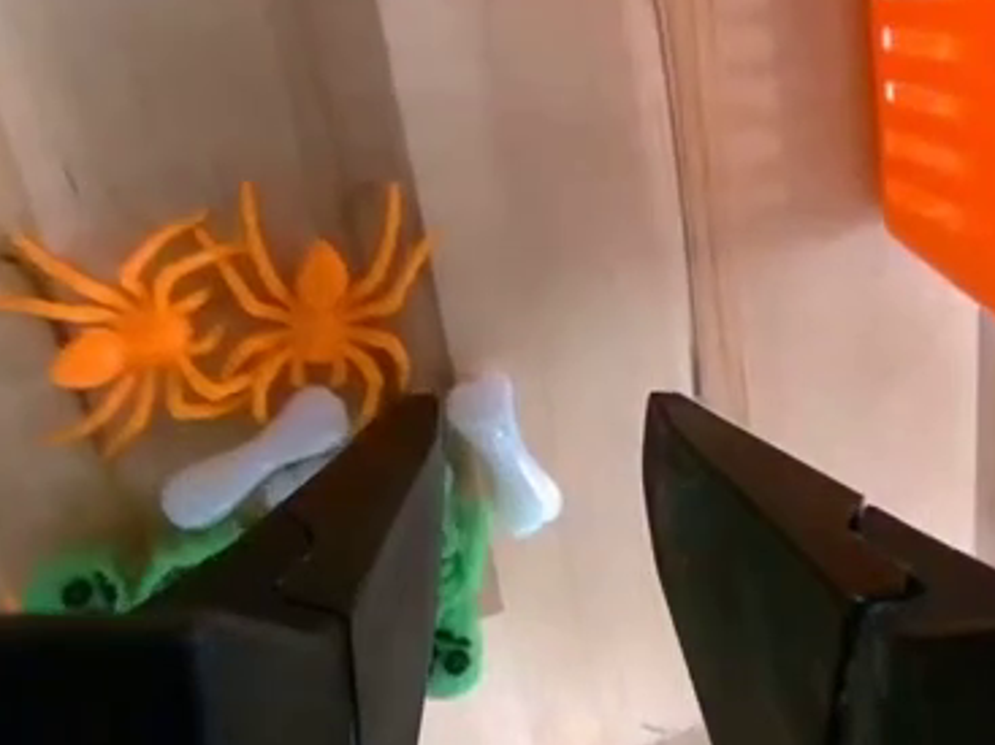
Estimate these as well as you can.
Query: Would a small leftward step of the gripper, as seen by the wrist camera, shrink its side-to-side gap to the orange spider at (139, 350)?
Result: Yes.
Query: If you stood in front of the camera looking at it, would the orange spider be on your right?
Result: Yes.
